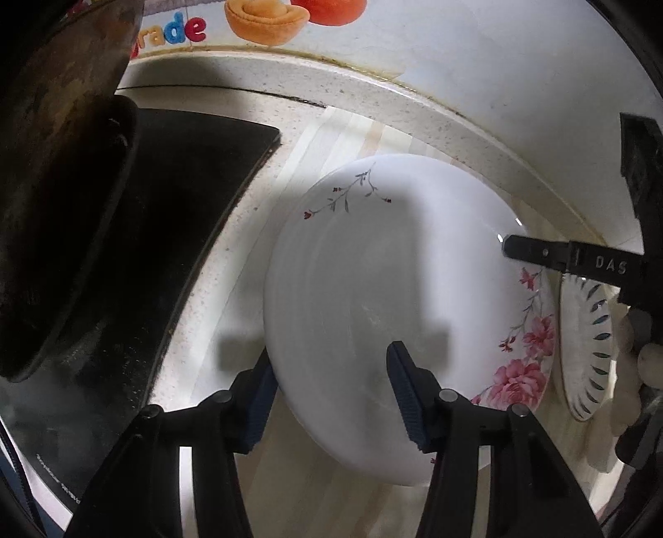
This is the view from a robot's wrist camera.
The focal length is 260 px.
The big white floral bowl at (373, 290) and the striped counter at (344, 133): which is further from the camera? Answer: the striped counter
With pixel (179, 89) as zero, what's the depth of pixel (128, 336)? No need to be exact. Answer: approx. -3 inches
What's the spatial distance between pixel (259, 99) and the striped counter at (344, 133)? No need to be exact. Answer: approx. 4 inches
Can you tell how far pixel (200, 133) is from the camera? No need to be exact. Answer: approx. 7 inches
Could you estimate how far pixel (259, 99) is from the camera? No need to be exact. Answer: approx. 8 inches
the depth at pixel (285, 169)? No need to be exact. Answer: approx. 7 inches
